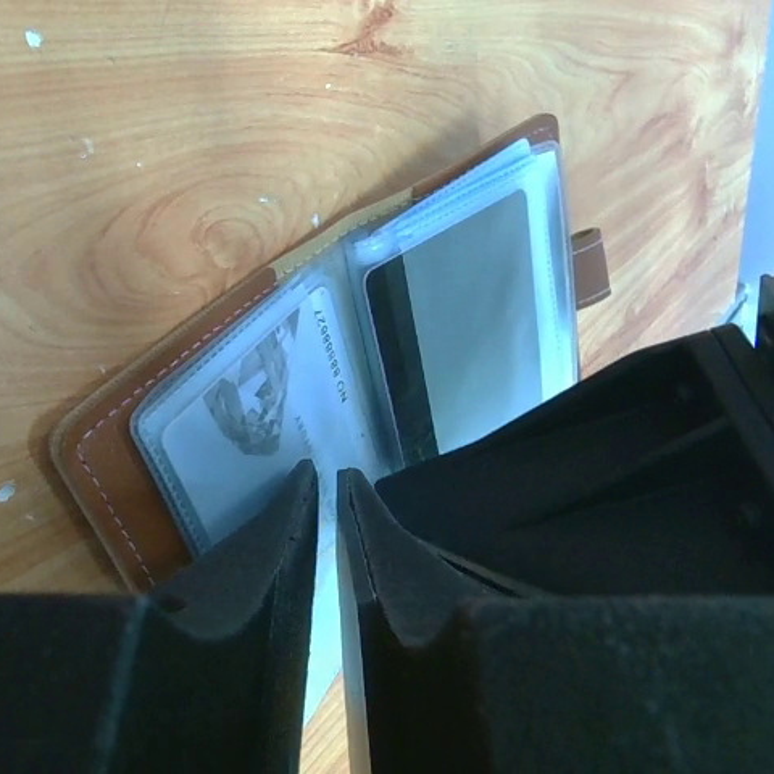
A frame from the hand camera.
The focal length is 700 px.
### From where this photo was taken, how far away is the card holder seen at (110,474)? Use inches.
approximately 4.6 in

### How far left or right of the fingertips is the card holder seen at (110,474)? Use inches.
left 1.4 in

